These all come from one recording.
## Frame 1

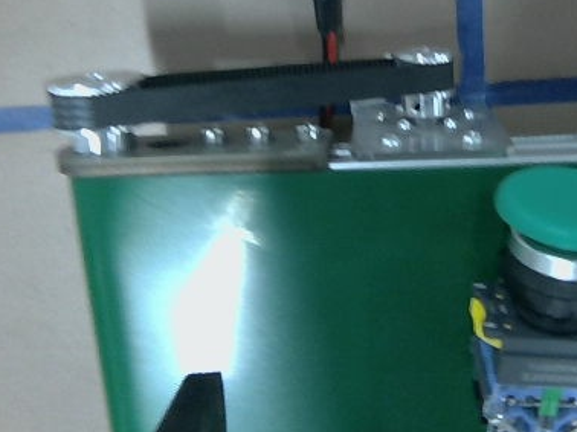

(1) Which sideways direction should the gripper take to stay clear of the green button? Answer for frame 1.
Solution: Left.
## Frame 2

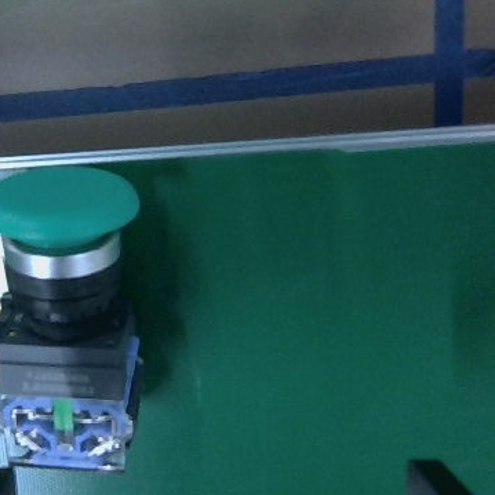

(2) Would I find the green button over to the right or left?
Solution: Left.
